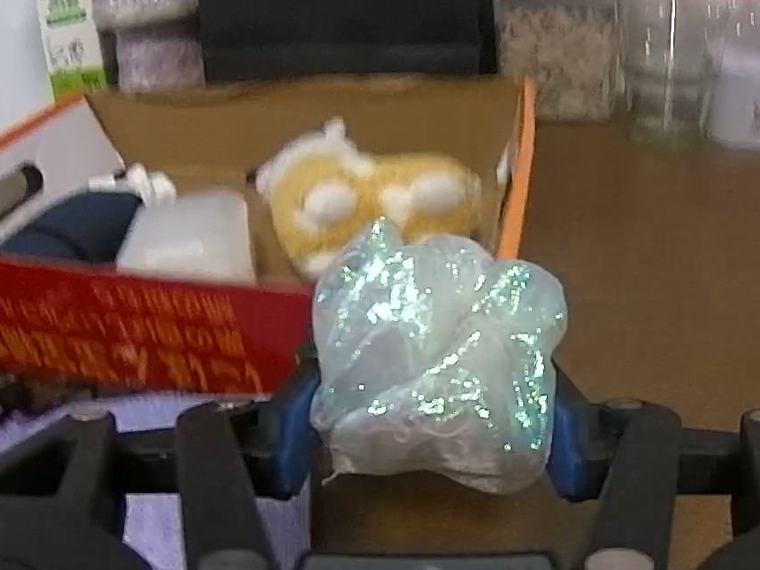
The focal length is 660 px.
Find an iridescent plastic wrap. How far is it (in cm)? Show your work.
Position in the image: (434, 339)
Edges: (315, 339), (554, 372)
Apparent span = sqrt((554 - 315)^2 + (372 - 339)^2) = 241 px
True span: about 4.5 cm
Depth = focal length * true span / apparent span = 660 * 4.5 / 241 = 12.3 cm
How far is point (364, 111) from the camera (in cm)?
41.3
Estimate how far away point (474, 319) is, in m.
0.12
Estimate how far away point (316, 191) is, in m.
0.30
